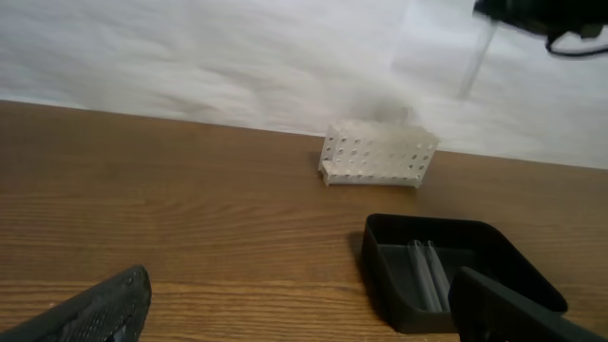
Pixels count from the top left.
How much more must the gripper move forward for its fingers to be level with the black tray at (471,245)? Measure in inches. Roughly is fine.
10 inches from the fingertips.
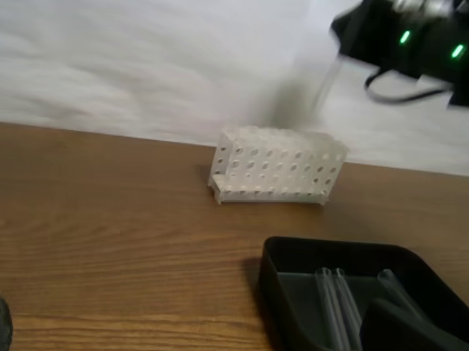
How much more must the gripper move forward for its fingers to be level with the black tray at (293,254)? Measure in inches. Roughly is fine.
10 inches from the fingertips.
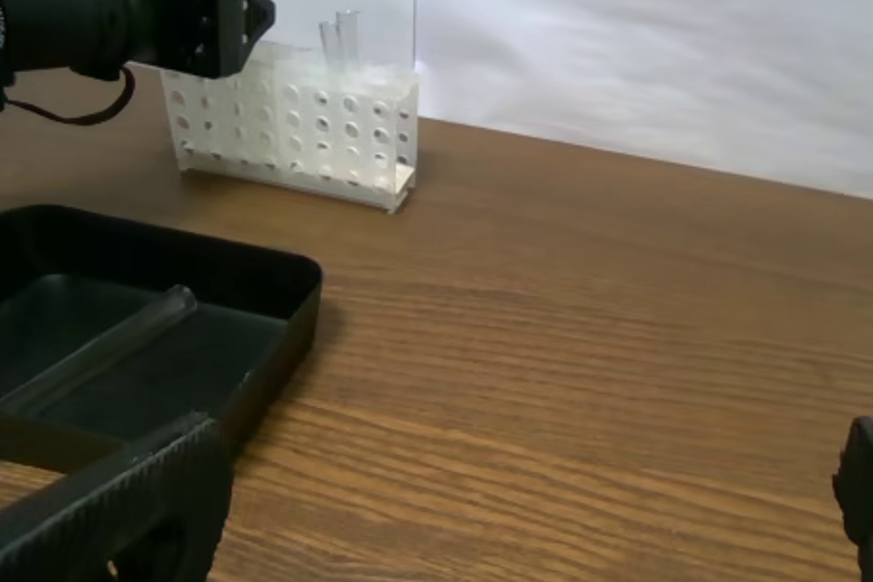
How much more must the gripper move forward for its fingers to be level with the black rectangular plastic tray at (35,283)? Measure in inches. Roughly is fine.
9 inches from the fingertips.
